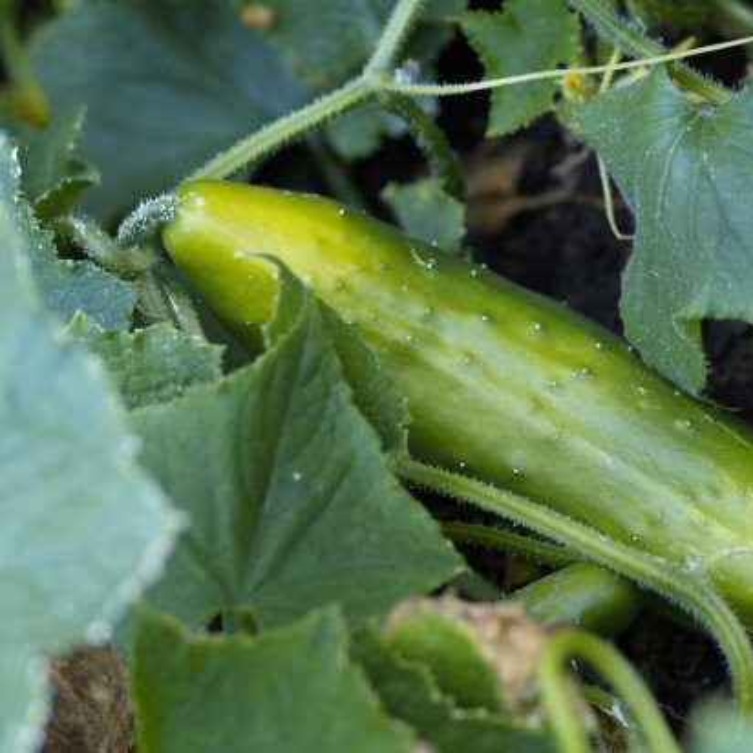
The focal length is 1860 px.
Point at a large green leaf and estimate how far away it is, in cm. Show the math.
Position in the image: (284, 494)
Edges: (222, 381), (360, 618)
Size in the image = √((360 - 222)² + (618 - 381)²) = 274 px
Real size ≈ 5.8 cm
Distance from the camera = focal length × real size / size in the image = 1860 × 5.8 / 274 = 39.4 cm
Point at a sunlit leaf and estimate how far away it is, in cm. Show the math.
Position in the image: (715, 207)
Edges: (686, 386), (737, 94)
Size in the image = √((737 - 686)² + (386 - 94)²) = 296 px
Real size ≈ 6.8 cm
Distance from the camera = focal length × real size / size in the image = 1860 × 6.8 / 296 = 42.7 cm
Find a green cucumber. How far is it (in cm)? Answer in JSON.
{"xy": [541, 406], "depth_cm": 46.4}
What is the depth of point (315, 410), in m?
0.392
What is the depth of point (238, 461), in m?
0.387
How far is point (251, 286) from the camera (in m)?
0.470
